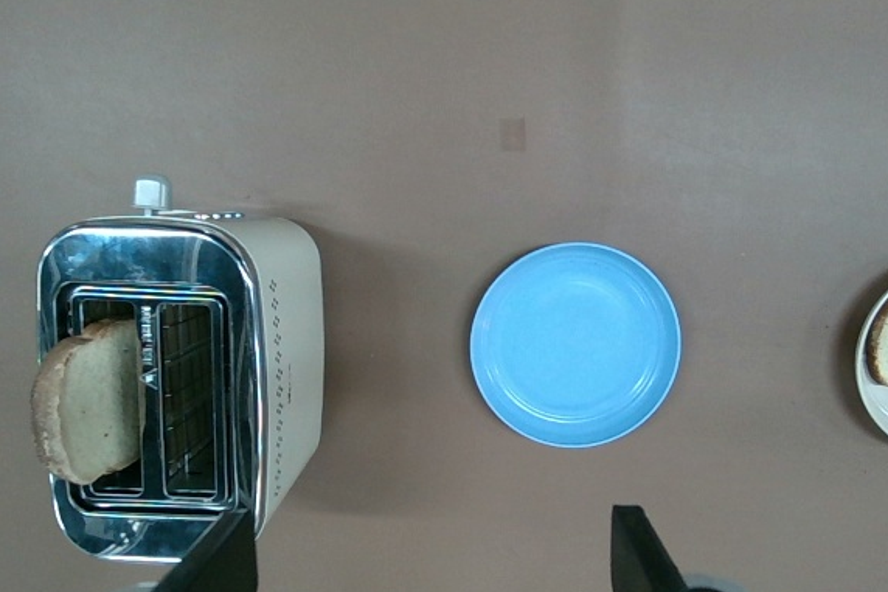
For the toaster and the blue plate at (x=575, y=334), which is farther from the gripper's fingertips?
The blue plate.
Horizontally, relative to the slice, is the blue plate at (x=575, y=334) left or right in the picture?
Right.
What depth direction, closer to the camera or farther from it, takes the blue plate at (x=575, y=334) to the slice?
Closer.
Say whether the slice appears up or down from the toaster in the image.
Down.
